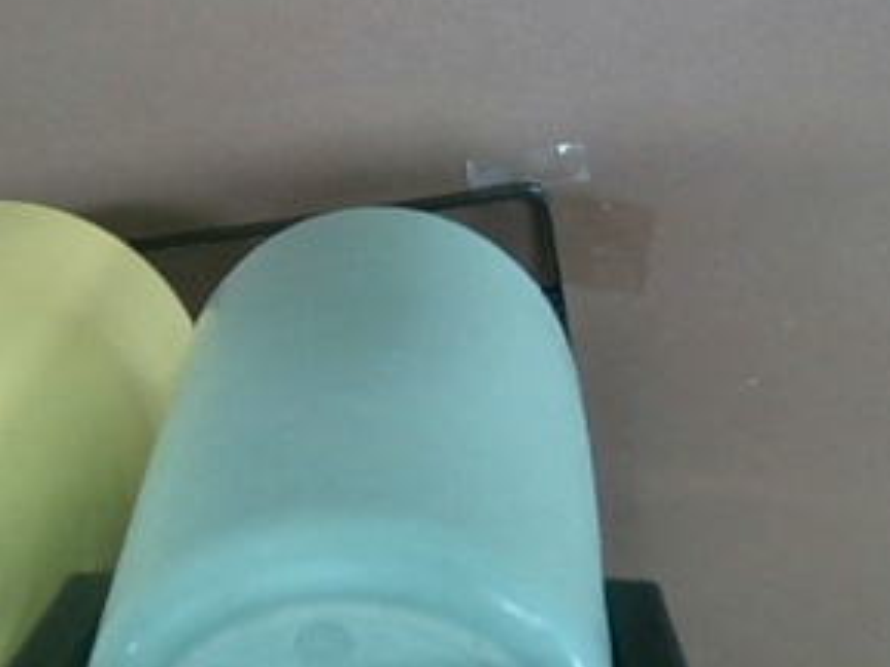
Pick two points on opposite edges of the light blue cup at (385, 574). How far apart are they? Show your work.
Actual span ≈ 5.2 cm
Edges: (115, 574), (601, 574)
Span in the image = 601 − 115 = 486 px
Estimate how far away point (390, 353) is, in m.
0.153
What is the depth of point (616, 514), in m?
0.322
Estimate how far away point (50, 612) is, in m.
0.143
